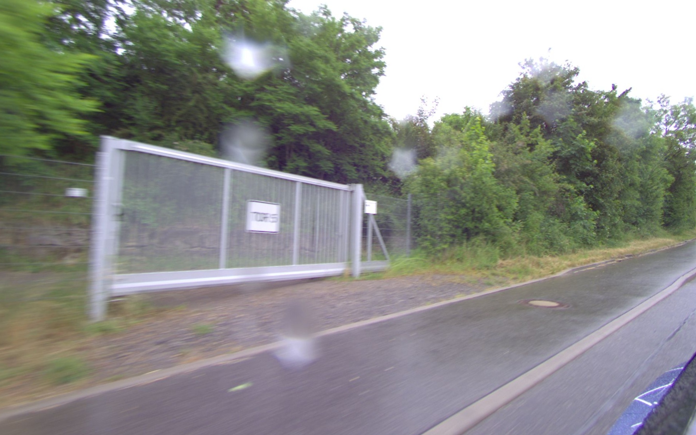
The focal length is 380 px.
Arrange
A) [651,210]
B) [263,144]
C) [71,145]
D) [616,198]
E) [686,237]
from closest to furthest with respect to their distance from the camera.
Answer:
[71,145]
[263,144]
[616,198]
[651,210]
[686,237]

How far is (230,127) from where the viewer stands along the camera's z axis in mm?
14977

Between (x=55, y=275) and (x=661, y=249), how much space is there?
21588 mm

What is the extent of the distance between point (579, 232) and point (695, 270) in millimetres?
4488

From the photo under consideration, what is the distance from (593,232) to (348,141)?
1014 centimetres

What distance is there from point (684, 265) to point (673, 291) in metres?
4.69

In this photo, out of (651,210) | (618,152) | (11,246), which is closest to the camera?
(11,246)

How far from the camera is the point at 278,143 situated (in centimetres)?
1522

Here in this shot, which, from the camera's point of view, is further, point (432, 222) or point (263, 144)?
point (263, 144)

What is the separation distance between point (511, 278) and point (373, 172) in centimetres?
989

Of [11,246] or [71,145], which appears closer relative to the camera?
[11,246]

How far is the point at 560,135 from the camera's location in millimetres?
16330

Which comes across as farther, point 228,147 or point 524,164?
point 228,147

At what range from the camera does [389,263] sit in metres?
9.54

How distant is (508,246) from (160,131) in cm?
1136

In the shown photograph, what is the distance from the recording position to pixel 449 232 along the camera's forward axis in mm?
11128

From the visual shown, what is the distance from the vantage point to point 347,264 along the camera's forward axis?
901cm

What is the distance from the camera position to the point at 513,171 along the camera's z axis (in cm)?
1287

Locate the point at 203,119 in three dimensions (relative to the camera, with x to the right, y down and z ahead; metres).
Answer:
(-4.61, -3.01, 12.12)

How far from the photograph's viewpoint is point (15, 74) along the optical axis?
3.91 m

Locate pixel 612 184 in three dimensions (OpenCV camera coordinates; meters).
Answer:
(11.59, -1.39, 17.10)

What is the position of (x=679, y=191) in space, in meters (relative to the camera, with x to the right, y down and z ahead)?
(24.74, -1.86, 29.23)

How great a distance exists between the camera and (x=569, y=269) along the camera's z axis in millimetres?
10471
